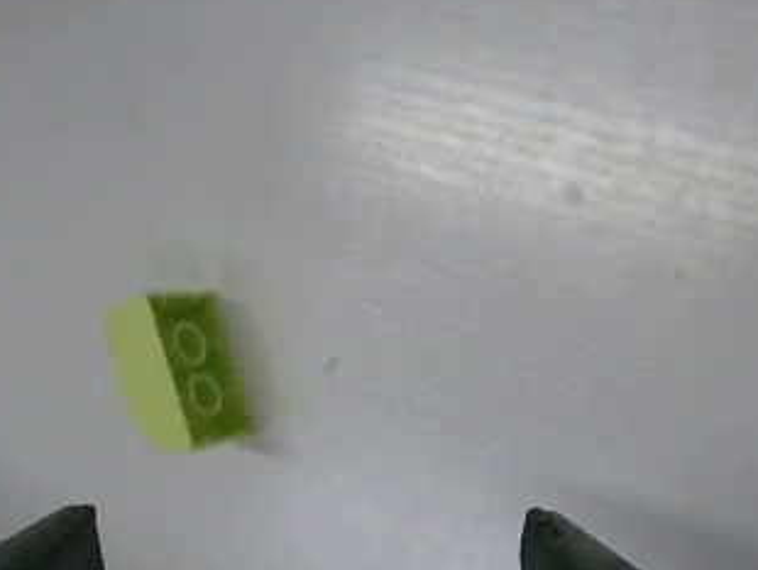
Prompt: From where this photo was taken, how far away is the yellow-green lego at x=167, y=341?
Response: 0.275 m

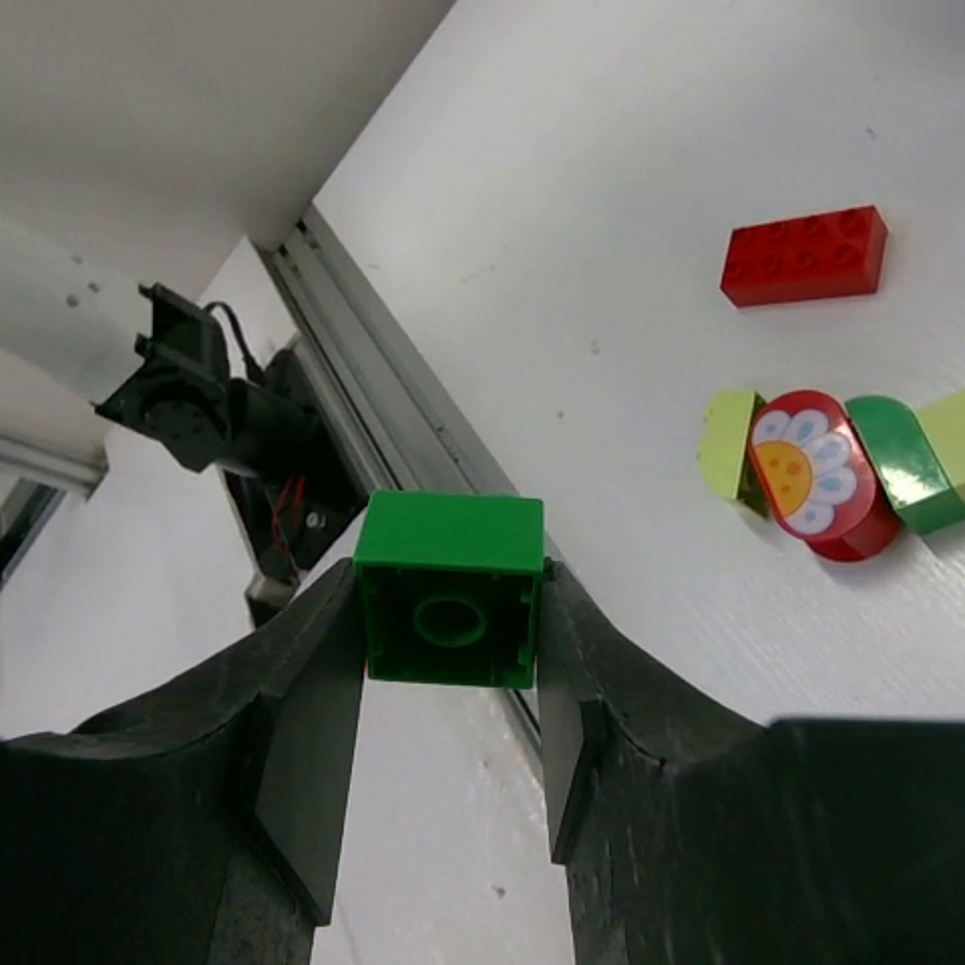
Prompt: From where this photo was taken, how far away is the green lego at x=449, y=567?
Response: 0.131 m

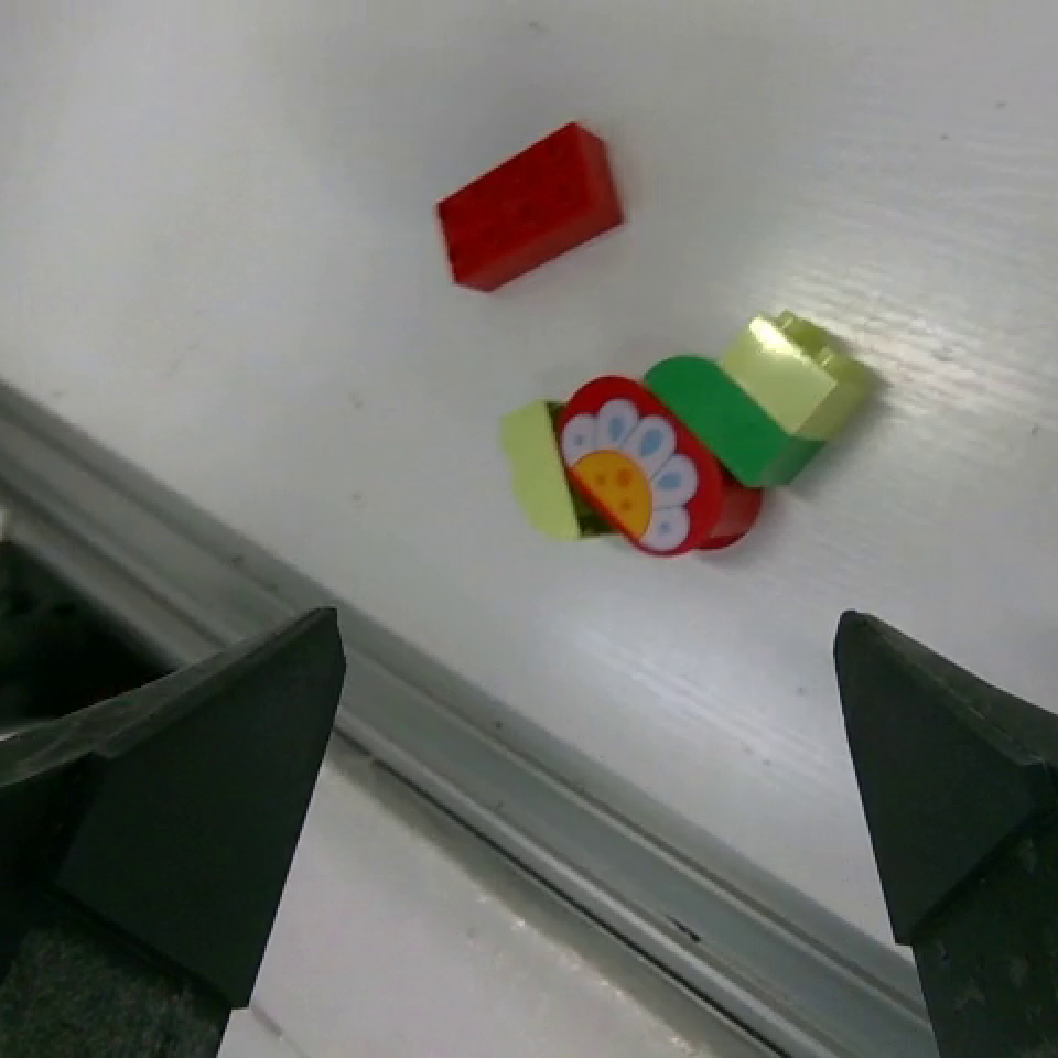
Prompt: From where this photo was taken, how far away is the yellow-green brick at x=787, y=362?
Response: 0.235 m

